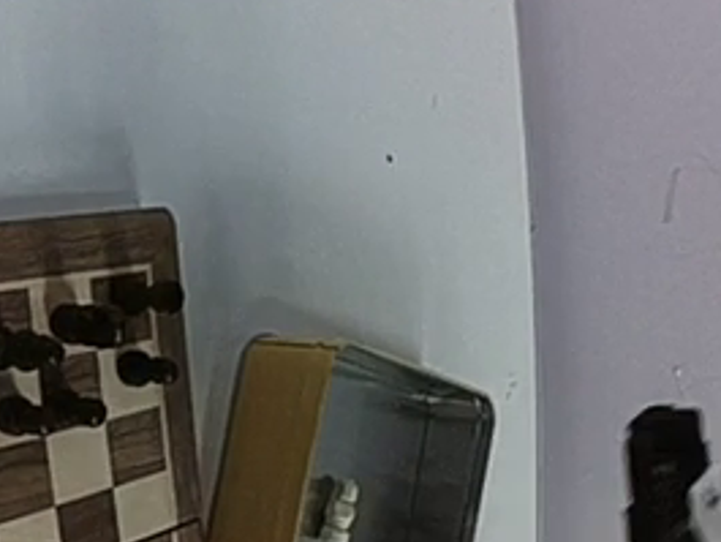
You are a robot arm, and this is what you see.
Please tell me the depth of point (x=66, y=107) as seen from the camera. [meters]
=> 0.388 meters
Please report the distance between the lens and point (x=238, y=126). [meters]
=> 0.477 meters
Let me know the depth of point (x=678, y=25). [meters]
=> 0.700 meters
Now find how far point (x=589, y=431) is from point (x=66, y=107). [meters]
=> 0.556 meters
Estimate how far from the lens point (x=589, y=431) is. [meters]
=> 0.785 meters
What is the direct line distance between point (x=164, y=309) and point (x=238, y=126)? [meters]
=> 0.134 meters
